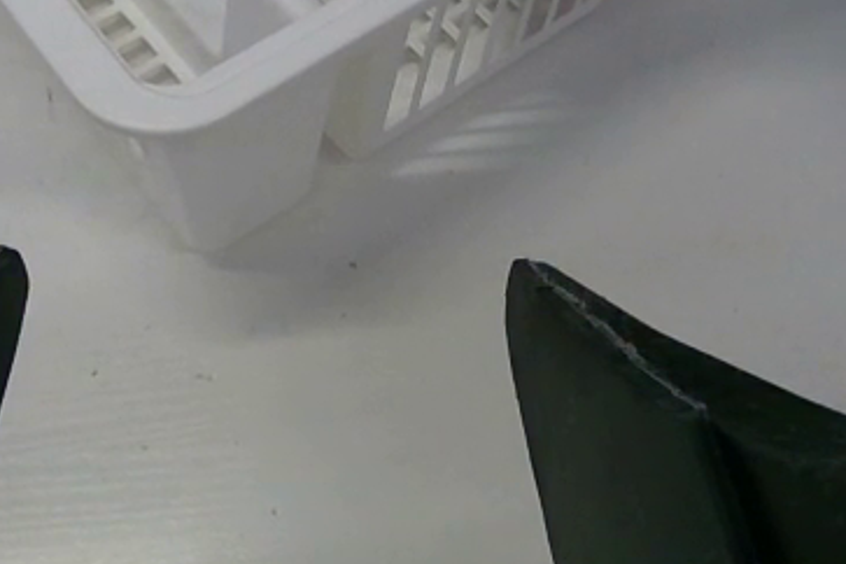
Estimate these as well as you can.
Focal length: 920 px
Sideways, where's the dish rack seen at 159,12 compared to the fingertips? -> left by 5.7 cm
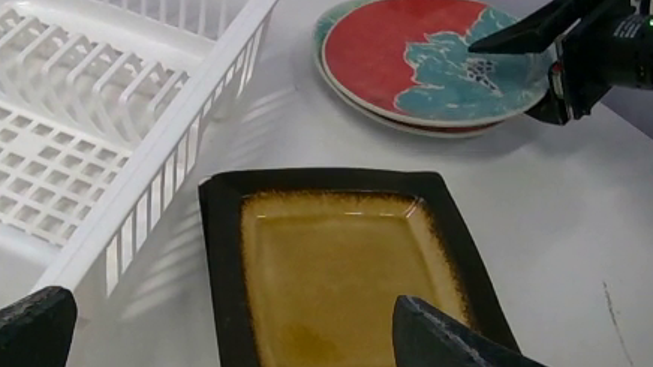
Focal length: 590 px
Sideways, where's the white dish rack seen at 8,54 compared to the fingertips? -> left by 20.7 cm
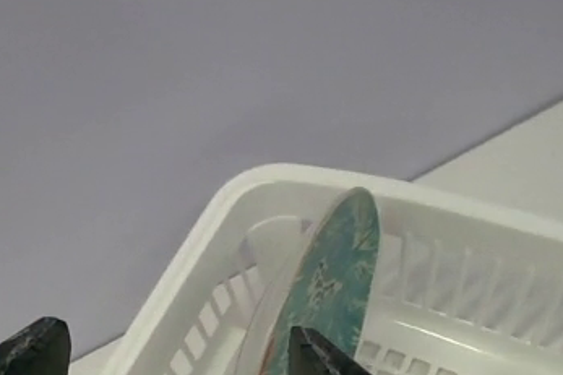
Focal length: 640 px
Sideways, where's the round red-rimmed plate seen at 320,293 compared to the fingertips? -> right by 8.2 cm
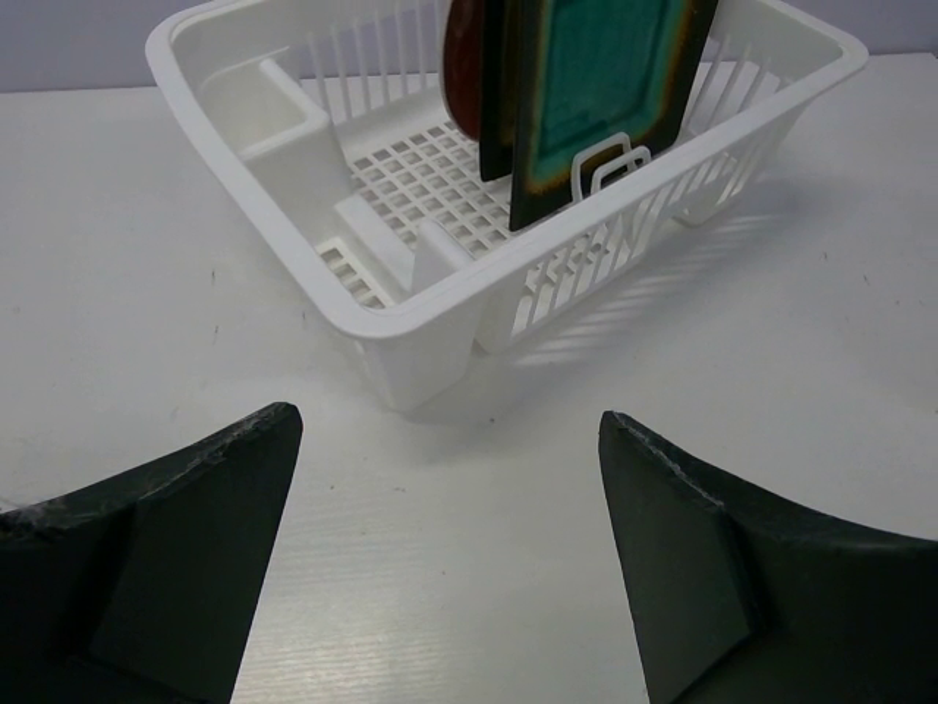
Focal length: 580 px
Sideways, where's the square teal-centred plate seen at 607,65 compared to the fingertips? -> right by 10.6 cm
